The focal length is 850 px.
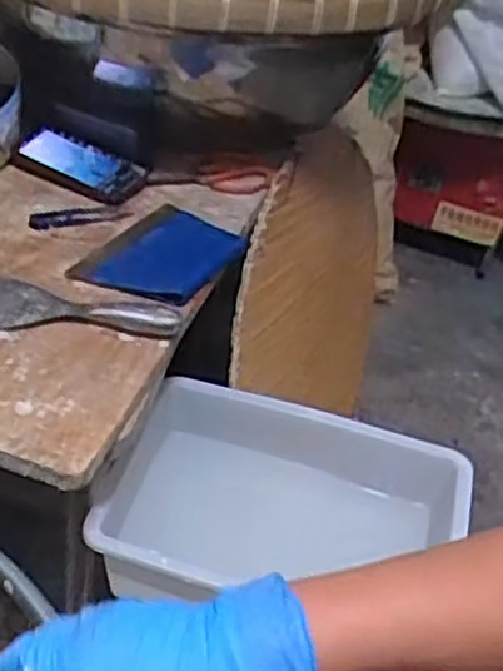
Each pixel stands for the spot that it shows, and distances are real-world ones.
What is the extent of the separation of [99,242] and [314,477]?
1.203ft

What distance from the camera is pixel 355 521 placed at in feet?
3.371

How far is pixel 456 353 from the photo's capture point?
190.2 cm

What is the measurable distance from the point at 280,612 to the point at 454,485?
0.609m

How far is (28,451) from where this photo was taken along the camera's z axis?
68.0cm

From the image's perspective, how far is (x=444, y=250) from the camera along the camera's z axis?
2.180 metres

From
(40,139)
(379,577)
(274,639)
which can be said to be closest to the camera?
(274,639)

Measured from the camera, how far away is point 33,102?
3.702 feet

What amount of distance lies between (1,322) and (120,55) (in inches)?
18.66

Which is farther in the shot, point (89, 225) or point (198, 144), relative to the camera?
point (198, 144)

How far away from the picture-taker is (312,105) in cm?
137.2

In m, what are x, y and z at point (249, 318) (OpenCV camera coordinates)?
(-0.005, -0.017, 1.095)

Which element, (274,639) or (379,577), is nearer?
(274,639)

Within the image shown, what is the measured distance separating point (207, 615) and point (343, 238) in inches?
40.23

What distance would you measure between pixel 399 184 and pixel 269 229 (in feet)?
3.213

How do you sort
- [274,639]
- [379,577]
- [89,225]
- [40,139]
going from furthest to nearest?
1. [40,139]
2. [89,225]
3. [379,577]
4. [274,639]

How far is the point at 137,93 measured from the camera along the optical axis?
115.9 centimetres

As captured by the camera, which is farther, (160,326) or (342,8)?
(342,8)

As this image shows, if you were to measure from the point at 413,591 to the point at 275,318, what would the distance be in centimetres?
78.5

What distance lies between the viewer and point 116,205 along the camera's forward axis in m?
1.039

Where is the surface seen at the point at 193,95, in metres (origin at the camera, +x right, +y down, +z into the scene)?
(-0.079, -0.295, 1.150)

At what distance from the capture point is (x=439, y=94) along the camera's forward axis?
6.333 ft

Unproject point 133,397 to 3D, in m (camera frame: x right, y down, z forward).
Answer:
(-0.106, 0.056, 0.755)
